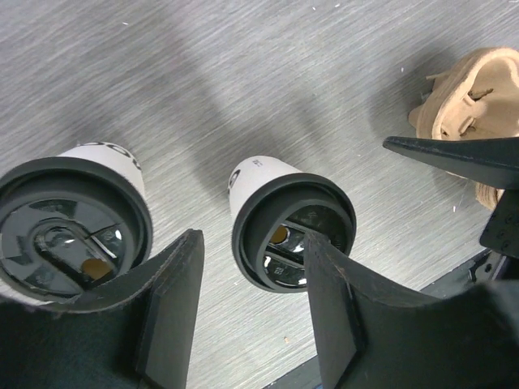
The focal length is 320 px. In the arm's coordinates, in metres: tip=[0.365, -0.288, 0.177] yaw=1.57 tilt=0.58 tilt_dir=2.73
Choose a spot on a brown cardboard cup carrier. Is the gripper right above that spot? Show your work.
Brown cardboard cup carrier: at (473, 101)
Going straight down, the gripper lands at: (211, 158)
Offset right in the picture ≈ 0.261 m
Offset up in the picture ≈ 0.049 m
Picture right, in the arm's axes = (cos(yaw), sin(yaw)) = (cos(1.57), sin(1.57)) = (0.001, 1.000)
Picture up, in the arm's axes = (-sin(yaw), cos(yaw)) = (-1.000, 0.001)
Move = offset right · picture right + offset up · picture up = 0.261 · (0.001, 1.000) + 0.049 · (-1.000, 0.001) = (-0.049, 0.261) m
New position = tip + move = (0.365, -0.288) + (-0.049, 0.261) = (0.316, -0.027) m
Distance to move = √((-0.049)² + 0.261²) = 0.266 m
Lined up (within 0.02 m)? 0.266 ≥ 0.02, so no
